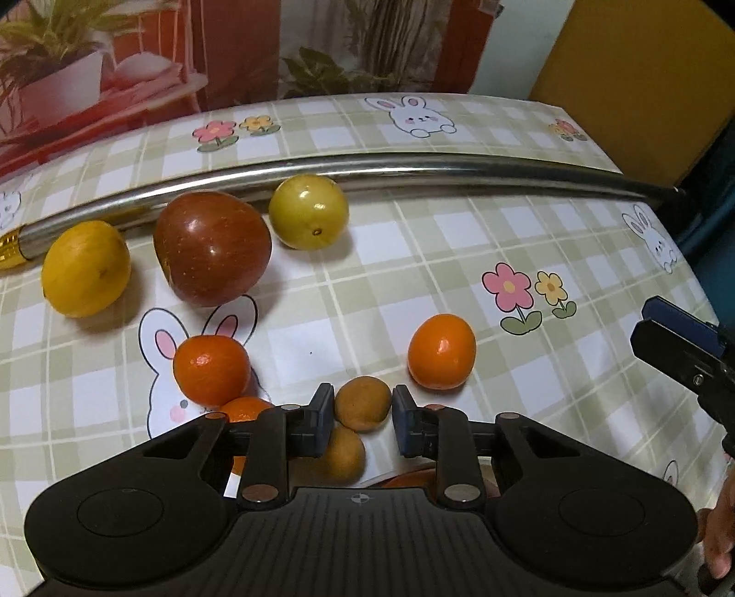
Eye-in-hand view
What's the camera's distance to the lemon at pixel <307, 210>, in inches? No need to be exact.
7 in
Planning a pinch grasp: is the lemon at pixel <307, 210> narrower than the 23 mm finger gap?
no
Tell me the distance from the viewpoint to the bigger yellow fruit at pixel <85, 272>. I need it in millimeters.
136 mm
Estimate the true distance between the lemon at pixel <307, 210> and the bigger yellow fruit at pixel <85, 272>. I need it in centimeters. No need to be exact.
13 cm
